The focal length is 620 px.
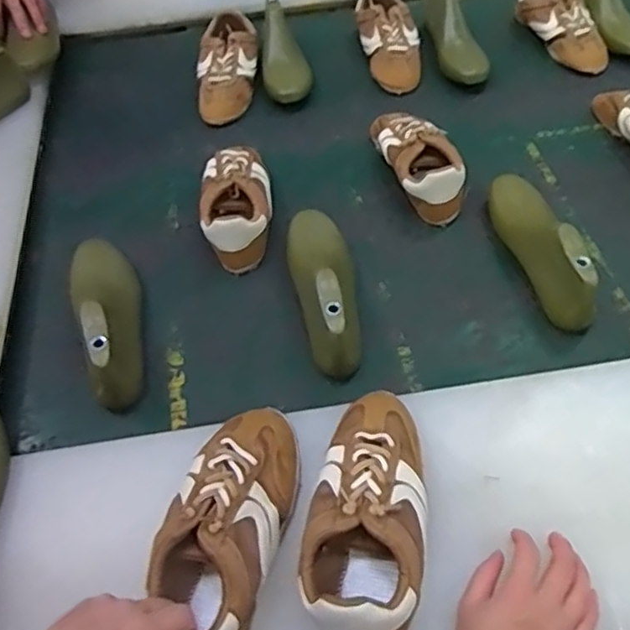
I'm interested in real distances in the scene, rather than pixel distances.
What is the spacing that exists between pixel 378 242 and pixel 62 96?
609 millimetres

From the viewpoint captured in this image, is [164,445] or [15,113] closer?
[164,445]

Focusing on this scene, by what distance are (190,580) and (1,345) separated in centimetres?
37.0

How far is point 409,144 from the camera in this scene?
84.2 cm

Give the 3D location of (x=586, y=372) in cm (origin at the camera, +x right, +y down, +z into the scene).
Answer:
(27.4, 5.7, 62.9)

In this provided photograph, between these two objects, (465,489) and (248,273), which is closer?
(465,489)

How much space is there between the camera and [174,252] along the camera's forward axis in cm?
83.2

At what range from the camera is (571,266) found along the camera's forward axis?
677mm

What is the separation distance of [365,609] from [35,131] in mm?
838

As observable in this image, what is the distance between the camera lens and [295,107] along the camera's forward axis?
100.2 centimetres

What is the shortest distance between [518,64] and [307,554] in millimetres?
911

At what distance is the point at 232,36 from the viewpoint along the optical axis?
3.345 ft

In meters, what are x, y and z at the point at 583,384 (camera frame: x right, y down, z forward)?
(0.266, 0.069, 0.619)

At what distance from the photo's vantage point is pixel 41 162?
92.9 cm

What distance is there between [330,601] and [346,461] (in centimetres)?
11.9

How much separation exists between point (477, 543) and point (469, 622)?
2.87 inches

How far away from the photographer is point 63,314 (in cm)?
75.0

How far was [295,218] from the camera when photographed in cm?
81.5

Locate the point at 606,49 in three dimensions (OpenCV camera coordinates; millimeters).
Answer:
(476, -434, 1022)

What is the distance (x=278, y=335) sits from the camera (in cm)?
72.3

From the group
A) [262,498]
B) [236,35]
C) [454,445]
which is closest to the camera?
[262,498]

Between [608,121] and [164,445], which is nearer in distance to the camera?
[164,445]

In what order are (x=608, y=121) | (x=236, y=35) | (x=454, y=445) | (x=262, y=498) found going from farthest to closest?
(x=236, y=35)
(x=608, y=121)
(x=454, y=445)
(x=262, y=498)
